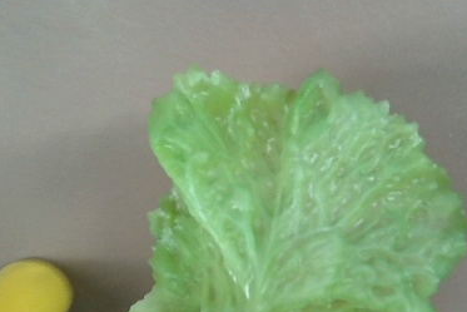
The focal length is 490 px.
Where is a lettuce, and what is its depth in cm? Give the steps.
Pixel: (308, 229)
Edges: (150, 222), (456, 262)
Span in pixels = √((456 − 150)² + (262 − 222)²) = 309 px
Actual span ≈ 10.8 cm
Depth = focal length × actual span / span in pixels = 490 × 10.8 / 309 = 17.1 cm
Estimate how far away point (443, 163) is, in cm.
29.6
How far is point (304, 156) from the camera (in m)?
0.157
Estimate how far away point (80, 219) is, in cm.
29.6
